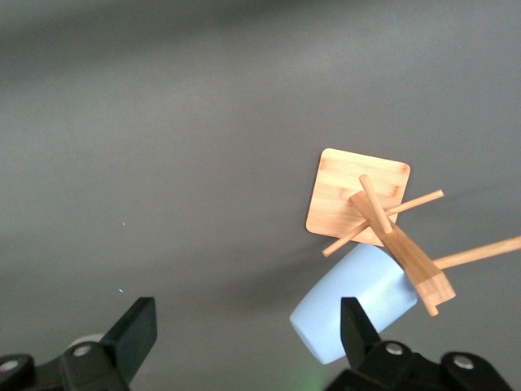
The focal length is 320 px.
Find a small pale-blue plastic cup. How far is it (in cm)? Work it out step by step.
Location: (368, 276)
Opposite edges: (302, 341), (398, 265)
Apparent size = √((398 - 302)² + (341 - 265)²) = 122 px
True size ≈ 11.3 cm
Depth = focal length · true size / apparent size = 320 · 11.3 / 122 = 29.6 cm
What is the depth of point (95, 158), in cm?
62.0
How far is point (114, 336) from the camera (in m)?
0.12
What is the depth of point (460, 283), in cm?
60.1
